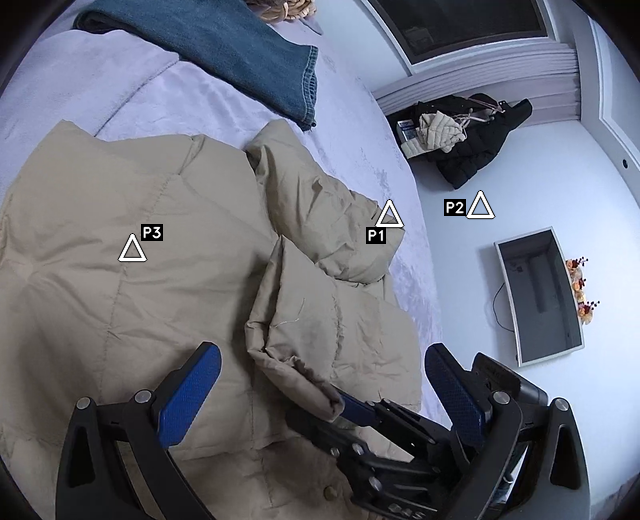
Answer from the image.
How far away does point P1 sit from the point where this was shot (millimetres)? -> About 655 millimetres
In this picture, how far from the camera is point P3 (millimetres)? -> About 108 millimetres
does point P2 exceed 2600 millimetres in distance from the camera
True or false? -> False
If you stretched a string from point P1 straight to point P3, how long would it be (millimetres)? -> About 639 millimetres
